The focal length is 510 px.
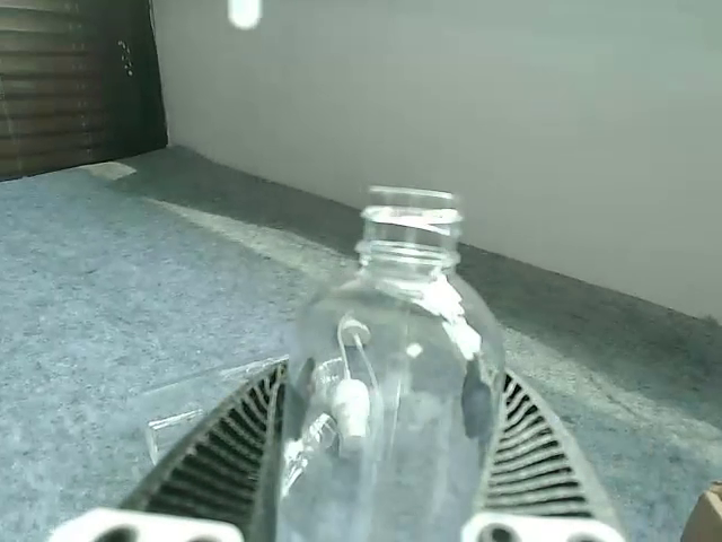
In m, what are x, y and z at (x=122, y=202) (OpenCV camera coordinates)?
(-0.271, -0.074, 0.550)

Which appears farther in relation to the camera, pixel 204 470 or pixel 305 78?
pixel 305 78

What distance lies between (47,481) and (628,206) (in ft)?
1.421

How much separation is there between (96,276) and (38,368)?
0.115 meters

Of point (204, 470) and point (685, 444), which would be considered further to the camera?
point (685, 444)

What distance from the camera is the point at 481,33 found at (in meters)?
0.434

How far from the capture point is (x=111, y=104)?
65.9 cm

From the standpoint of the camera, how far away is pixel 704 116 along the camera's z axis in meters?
0.365

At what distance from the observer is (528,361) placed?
35.5cm

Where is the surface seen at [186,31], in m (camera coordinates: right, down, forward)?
(-0.234, -0.300, 0.637)

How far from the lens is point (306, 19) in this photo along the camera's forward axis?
20.84 inches

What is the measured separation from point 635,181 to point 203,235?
15.21 inches

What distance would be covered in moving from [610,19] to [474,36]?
109mm

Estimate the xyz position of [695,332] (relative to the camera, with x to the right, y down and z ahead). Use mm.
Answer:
(250, 47, 397)

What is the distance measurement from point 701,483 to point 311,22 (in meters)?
0.510

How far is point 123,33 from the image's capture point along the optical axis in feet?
2.104

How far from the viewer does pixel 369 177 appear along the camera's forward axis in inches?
21.95

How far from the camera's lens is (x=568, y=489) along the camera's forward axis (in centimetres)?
8.4

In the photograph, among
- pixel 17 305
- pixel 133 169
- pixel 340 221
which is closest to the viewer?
pixel 17 305

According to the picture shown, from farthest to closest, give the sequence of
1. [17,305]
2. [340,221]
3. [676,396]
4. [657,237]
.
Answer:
[340,221] → [657,237] → [17,305] → [676,396]

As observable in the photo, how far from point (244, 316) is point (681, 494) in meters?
0.294

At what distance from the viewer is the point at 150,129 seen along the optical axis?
711 millimetres

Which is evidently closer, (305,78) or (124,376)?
(124,376)
